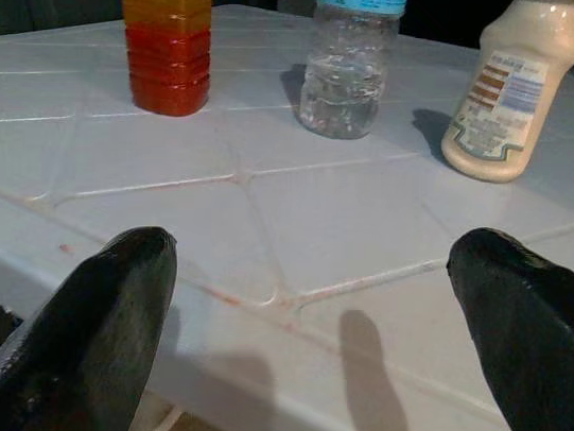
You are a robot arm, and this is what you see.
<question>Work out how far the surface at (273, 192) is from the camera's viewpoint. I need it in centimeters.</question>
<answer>26.5 cm</answer>
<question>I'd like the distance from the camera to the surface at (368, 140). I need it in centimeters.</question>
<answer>34.9 cm</answer>
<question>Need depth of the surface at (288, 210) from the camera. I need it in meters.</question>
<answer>0.250 m</answer>
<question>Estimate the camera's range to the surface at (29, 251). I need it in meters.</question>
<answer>0.196 m</answer>
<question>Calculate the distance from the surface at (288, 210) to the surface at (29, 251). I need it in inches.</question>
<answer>5.2 in</answer>
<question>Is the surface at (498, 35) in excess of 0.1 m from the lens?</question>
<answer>yes</answer>
